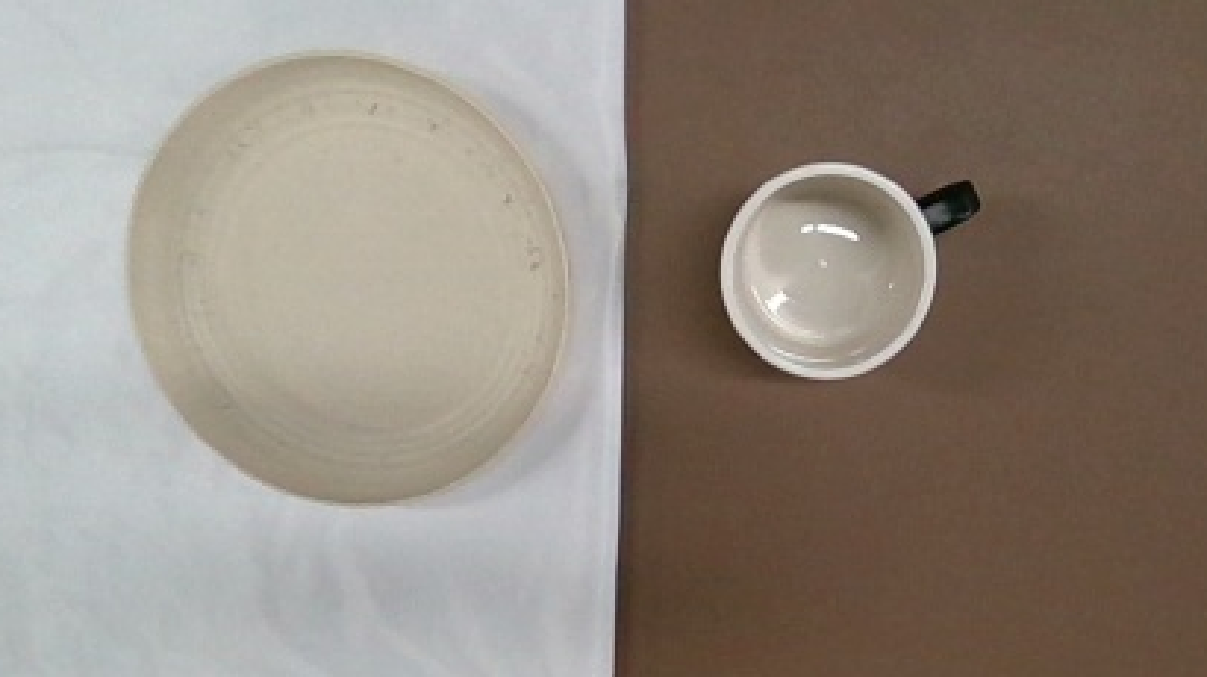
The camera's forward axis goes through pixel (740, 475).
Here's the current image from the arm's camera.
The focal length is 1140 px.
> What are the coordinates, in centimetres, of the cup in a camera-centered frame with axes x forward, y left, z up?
(58.2, -4.5, 11.1)
